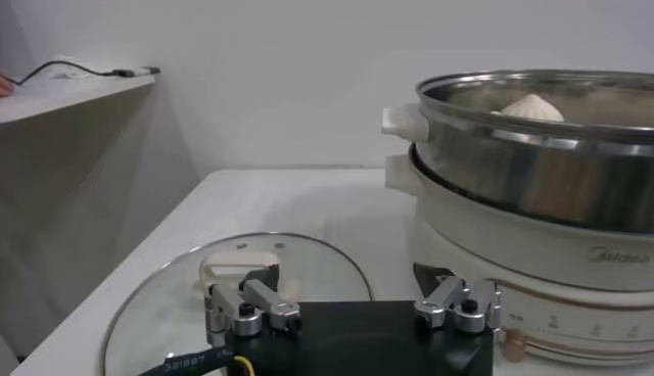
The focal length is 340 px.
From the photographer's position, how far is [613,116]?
400 millimetres

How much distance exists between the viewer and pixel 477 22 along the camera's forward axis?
59.0 centimetres

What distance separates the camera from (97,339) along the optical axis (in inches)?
13.83

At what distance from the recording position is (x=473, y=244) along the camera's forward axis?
0.302m

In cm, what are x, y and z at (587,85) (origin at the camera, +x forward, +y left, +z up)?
(41.2, -31.9, 13.1)

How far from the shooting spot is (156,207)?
818 millimetres

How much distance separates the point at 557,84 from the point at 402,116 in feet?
0.784

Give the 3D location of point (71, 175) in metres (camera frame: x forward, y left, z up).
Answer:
(0.791, 0.617, 0.038)

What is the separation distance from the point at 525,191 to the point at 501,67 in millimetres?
473

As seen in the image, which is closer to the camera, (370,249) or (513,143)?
(513,143)

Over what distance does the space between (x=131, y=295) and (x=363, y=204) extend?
0.365 m

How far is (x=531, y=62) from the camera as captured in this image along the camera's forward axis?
613 millimetres

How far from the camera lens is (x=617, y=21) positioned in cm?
57.1

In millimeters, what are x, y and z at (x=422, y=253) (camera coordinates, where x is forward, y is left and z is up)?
(381, -105, -71)

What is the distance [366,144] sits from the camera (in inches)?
28.01

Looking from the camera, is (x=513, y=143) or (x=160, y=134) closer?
(x=513, y=143)

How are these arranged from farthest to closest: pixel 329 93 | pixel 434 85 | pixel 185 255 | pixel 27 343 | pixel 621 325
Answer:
pixel 27 343, pixel 329 93, pixel 185 255, pixel 434 85, pixel 621 325

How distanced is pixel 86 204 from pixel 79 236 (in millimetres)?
110

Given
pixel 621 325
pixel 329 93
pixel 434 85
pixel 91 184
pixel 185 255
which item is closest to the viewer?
pixel 621 325

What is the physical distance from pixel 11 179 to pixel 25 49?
325mm

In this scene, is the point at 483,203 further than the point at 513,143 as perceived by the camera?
Yes

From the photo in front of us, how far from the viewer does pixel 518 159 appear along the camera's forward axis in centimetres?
24.1

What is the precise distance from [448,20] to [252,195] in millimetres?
474
